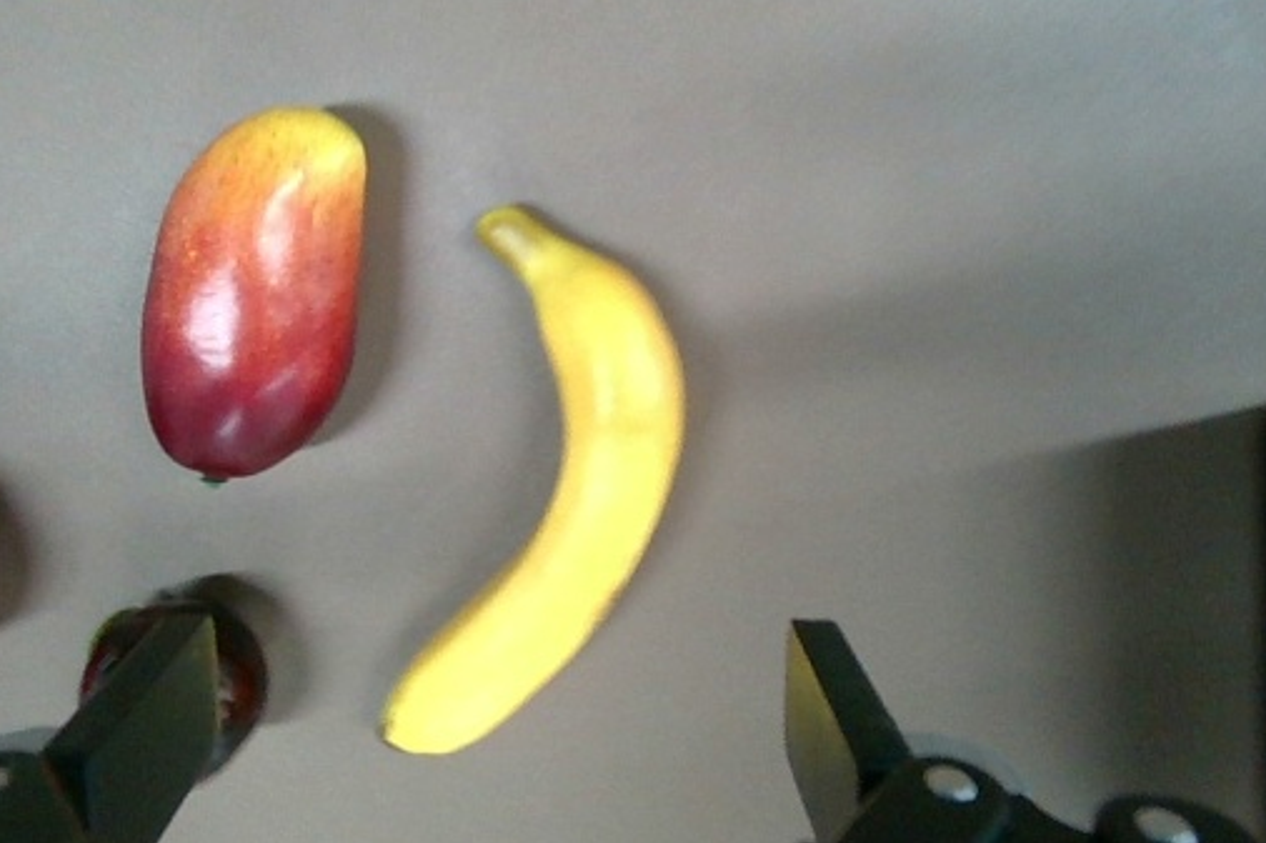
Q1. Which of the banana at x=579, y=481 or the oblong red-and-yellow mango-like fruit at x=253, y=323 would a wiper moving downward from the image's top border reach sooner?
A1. The oblong red-and-yellow mango-like fruit.

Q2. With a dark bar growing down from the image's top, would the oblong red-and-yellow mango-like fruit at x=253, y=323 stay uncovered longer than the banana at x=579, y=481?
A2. No.

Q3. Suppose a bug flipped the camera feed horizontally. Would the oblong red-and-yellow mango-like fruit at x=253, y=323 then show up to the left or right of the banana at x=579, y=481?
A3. Right.

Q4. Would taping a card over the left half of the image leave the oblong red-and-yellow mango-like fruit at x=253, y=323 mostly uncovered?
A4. No.

